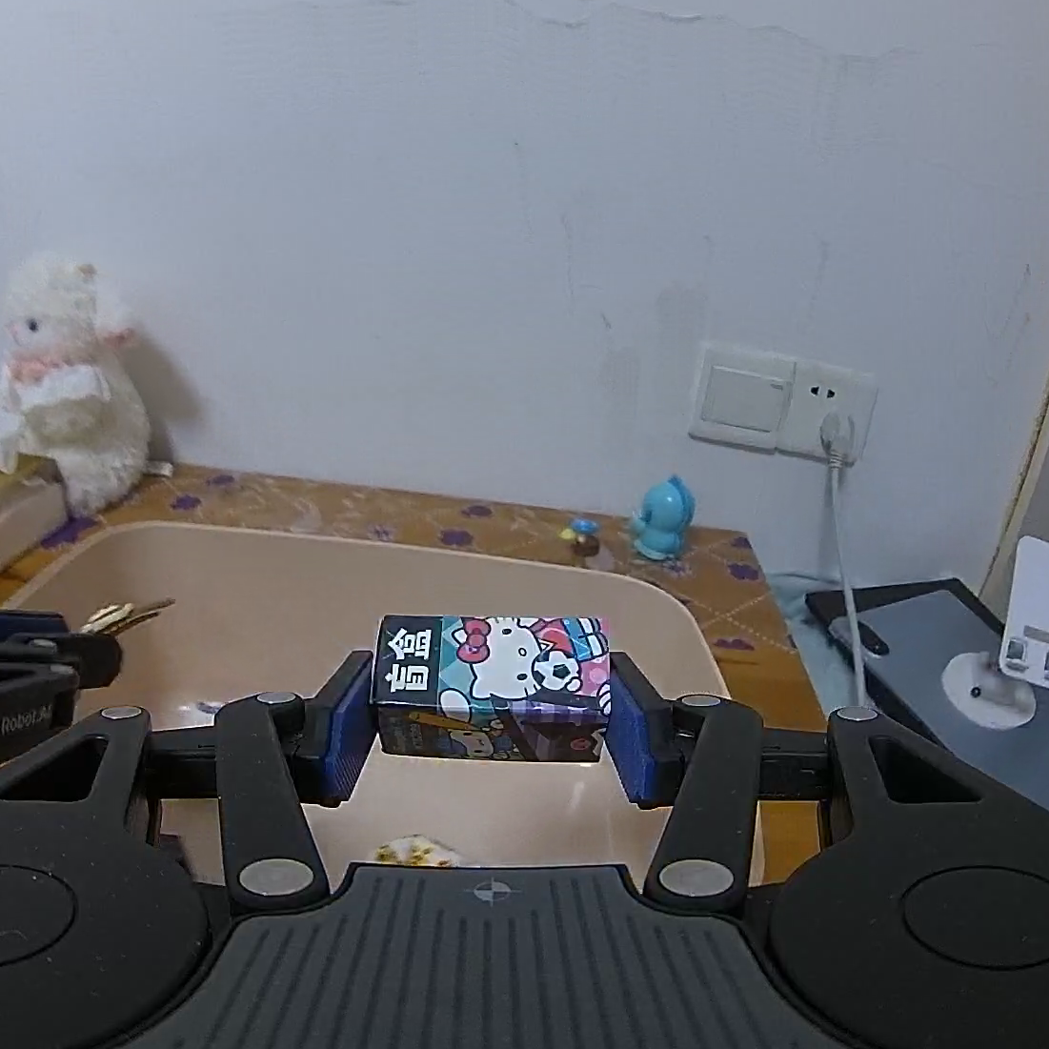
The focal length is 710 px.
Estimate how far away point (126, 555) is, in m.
0.331
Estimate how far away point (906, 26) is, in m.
0.445
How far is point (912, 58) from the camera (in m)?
0.459
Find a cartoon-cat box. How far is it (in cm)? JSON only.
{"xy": [460, 686], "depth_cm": 12.9}
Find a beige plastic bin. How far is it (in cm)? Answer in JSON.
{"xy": [270, 609], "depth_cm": 35.4}
